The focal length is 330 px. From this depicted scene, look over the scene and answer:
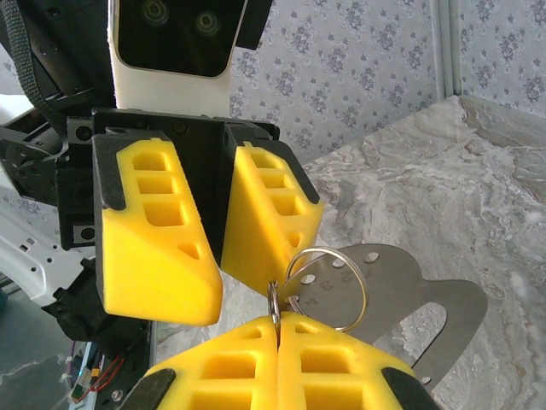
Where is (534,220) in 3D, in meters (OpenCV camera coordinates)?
(0.330, 0.020, 0.418)

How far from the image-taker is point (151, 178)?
10.2 centimetres

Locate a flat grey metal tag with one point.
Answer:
(410, 295)

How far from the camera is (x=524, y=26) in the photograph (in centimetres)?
55.0

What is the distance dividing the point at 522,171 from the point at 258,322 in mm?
553

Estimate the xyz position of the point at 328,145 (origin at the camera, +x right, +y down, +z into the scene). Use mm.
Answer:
(128, -140, 781)

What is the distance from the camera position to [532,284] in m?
0.358

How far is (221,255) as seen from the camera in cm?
15.4

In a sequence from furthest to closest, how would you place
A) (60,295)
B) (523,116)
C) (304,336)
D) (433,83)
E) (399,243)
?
(433,83), (523,116), (399,243), (60,295), (304,336)

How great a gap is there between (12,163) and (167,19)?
18.3cm

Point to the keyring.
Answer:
[274, 300]

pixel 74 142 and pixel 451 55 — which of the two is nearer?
pixel 74 142

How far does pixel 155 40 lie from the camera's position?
0.125m

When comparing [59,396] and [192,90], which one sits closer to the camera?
[192,90]

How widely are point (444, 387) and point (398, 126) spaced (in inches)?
20.84

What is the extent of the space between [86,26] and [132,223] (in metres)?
0.142

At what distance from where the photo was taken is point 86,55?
175 mm

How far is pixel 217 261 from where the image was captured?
15.8 centimetres

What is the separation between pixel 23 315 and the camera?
661 mm
